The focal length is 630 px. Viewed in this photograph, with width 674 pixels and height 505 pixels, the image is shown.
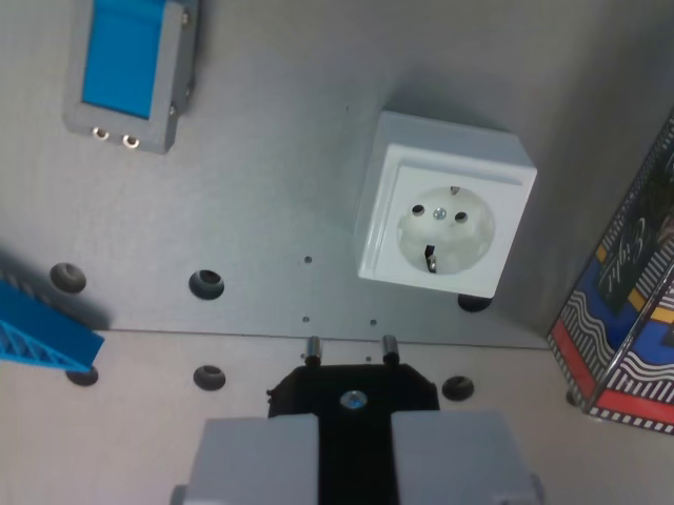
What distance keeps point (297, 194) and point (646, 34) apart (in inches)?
6.61

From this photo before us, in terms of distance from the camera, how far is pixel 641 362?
27.5 centimetres

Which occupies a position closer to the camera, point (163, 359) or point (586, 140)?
point (586, 140)

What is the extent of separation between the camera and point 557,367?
1.153 ft

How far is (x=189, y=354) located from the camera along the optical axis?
1.119 ft

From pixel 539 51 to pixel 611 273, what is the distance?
0.354ft

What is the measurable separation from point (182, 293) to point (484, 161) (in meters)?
0.171

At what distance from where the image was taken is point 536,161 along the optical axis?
0.956 feet

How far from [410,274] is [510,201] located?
0.051 metres

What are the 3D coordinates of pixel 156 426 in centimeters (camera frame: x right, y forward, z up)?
(-11.4, 36.4, -9.7)

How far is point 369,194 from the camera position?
0.273 meters

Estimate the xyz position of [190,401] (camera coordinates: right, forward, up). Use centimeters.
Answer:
(-9.2, 35.6, -8.0)

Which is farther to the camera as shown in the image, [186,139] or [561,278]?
[561,278]

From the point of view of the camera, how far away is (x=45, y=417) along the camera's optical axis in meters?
0.360

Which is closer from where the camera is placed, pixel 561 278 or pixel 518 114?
pixel 518 114

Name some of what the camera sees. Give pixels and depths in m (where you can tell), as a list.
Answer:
- worktop (262, 159): 0.290 m
- printed box (627, 316): 0.274 m
- grey block (129, 65): 0.233 m
- white socket (445, 205): 0.265 m
- black plug (352, 389)

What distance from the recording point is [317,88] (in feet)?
0.902

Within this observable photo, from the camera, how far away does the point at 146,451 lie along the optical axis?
0.372 metres
